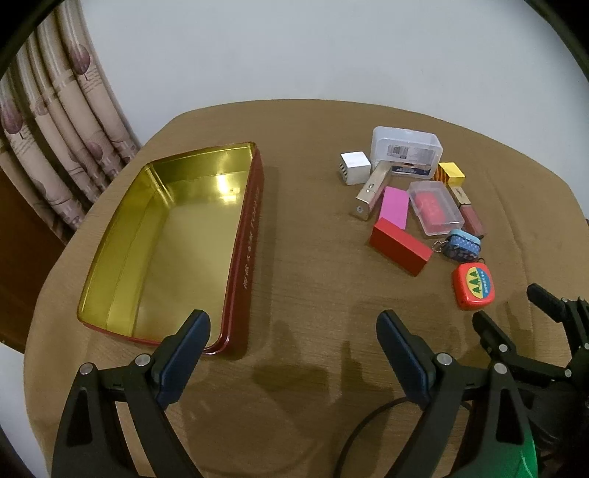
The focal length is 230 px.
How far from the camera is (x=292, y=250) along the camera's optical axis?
23.7 cm

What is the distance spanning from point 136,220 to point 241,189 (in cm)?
15.7

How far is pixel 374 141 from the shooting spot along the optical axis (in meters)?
0.258

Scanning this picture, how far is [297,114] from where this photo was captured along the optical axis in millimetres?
416

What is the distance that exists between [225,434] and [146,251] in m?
0.237

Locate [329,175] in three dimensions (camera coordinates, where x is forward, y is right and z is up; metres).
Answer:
(0.296, 0.051, 0.098)

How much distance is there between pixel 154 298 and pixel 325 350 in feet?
0.632

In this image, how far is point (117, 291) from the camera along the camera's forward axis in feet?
0.697

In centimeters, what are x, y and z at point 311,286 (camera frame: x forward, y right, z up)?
(21.3, 1.8, -3.7)

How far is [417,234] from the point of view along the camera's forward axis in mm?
231

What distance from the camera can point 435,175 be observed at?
25.9 cm

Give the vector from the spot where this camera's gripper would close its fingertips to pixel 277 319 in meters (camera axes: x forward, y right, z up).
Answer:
(0.068, -0.014, -0.030)

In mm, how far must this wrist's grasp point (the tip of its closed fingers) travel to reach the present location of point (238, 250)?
68

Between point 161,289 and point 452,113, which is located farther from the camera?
point 452,113

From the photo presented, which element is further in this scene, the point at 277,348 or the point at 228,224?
the point at 228,224

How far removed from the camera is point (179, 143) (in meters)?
0.416

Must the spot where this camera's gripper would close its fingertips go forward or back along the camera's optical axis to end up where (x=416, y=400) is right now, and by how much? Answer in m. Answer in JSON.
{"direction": "back", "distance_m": 0.071}

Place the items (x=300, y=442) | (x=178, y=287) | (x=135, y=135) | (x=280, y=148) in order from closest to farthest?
(x=300, y=442), (x=178, y=287), (x=280, y=148), (x=135, y=135)

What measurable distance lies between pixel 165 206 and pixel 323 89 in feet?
1.469

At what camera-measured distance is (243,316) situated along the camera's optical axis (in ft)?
0.579

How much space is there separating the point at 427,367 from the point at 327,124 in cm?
41.9

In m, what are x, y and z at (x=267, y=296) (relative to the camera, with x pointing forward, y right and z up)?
(0.211, -0.023, -0.047)

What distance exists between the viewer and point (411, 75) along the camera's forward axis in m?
0.356

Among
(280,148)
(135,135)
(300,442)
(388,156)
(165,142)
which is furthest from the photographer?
(135,135)

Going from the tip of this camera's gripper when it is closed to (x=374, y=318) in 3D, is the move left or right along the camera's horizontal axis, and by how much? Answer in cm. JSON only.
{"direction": "right", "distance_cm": 7.5}

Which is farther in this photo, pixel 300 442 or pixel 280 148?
pixel 280 148

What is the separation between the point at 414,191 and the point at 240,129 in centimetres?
34.7
